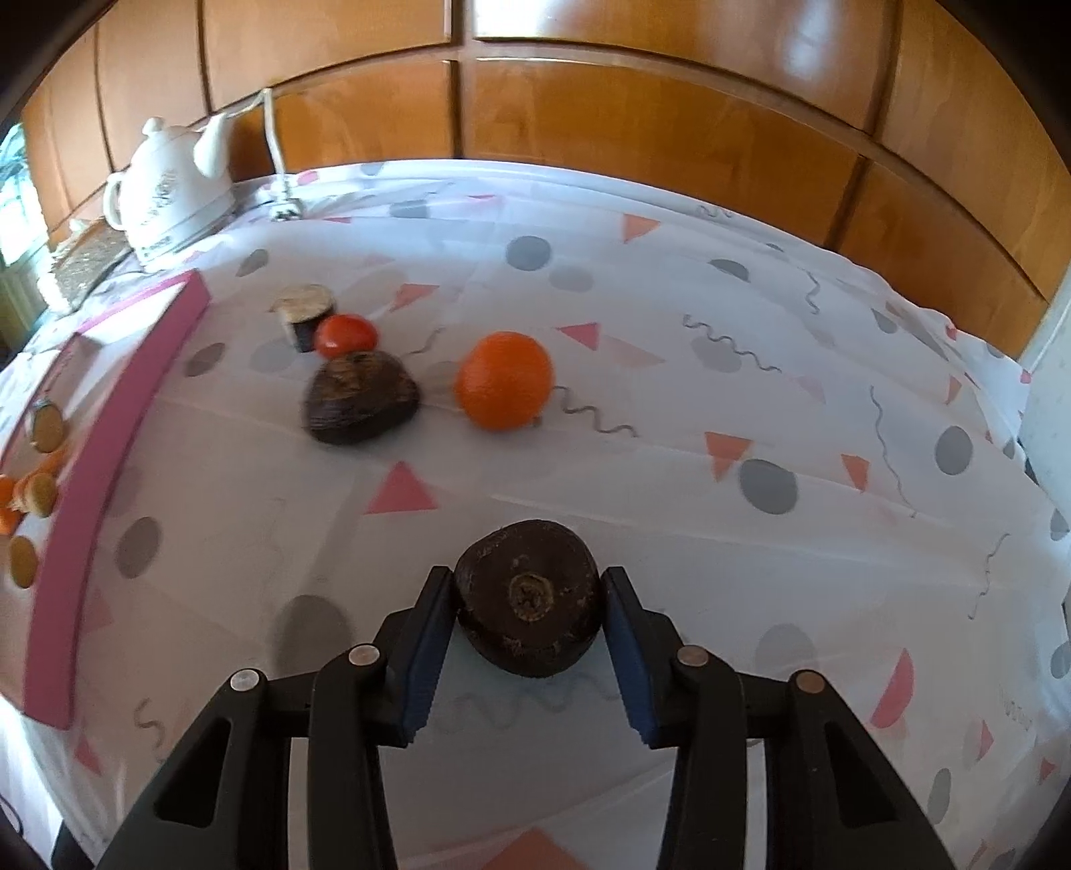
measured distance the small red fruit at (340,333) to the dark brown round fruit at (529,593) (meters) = 0.143
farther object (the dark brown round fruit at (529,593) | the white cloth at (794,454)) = white cloth
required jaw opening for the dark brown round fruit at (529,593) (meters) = 0.040
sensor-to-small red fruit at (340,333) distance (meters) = 0.169
